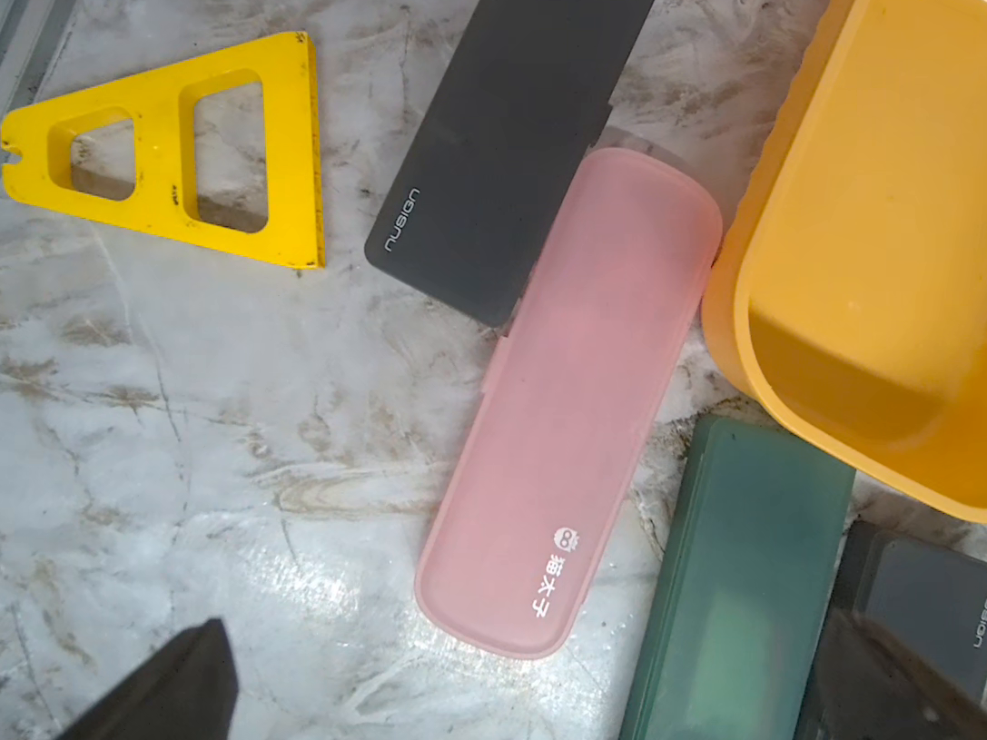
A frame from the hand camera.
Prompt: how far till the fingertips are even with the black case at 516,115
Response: 206 millimeters.

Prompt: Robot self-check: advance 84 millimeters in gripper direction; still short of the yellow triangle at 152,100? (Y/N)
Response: Y.

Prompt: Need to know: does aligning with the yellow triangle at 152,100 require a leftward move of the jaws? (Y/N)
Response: Y.

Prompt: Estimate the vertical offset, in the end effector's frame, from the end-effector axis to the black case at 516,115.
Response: 37 millimeters up.

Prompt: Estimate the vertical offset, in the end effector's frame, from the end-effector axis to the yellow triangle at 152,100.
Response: 44 millimeters up.

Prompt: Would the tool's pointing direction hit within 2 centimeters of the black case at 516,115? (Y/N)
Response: N.

